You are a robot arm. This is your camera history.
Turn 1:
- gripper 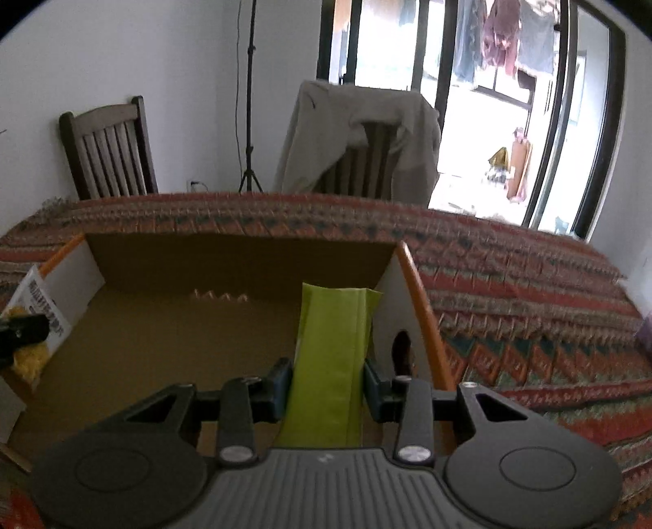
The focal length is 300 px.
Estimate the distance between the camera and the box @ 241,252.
About 0.258 m.

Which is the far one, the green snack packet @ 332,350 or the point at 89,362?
The point at 89,362.

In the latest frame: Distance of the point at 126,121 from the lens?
About 0.724 m.

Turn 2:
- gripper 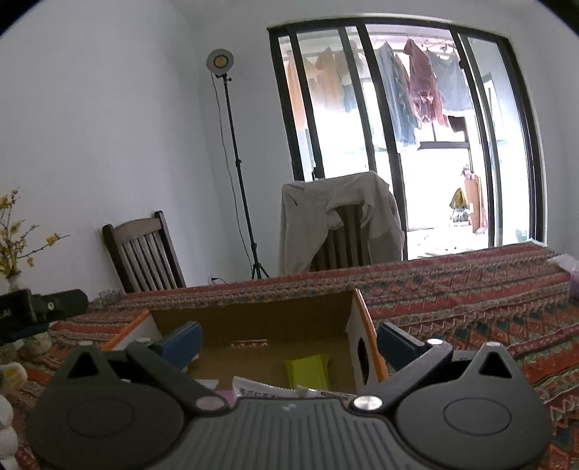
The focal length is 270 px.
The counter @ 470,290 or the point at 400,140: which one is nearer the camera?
The counter @ 470,290.

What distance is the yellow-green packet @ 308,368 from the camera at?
About 0.284 m.

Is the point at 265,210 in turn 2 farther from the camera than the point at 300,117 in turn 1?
Yep.

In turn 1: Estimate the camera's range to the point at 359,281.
About 0.274 m.

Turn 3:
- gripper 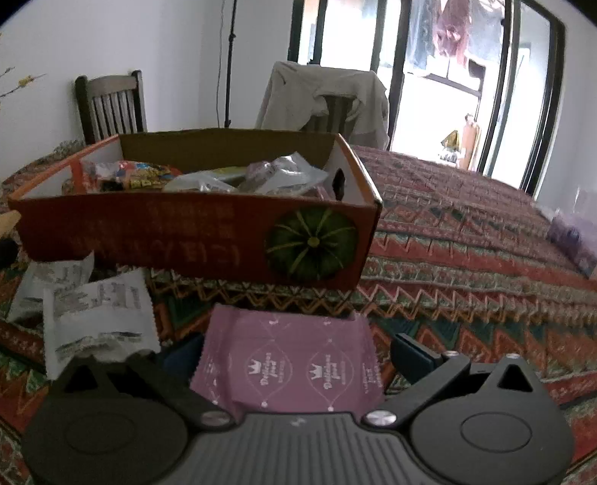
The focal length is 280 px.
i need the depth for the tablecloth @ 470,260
About 0.255 m.

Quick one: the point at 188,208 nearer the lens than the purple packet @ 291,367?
Nope.

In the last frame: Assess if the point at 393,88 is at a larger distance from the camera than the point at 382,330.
Yep.

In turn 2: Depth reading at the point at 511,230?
About 1.920 m.

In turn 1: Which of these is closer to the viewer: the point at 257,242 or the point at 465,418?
The point at 465,418.

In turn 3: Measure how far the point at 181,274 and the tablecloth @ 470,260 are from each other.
About 0.272 m.

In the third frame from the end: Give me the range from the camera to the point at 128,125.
About 0.750 m.

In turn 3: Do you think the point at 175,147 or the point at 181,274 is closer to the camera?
The point at 181,274.

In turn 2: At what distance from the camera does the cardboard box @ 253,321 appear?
About 0.378 m.

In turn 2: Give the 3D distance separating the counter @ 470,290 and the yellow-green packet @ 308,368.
About 0.337 m.

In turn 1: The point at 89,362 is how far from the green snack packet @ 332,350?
About 0.227 m.

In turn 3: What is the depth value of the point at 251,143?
About 0.360 m.

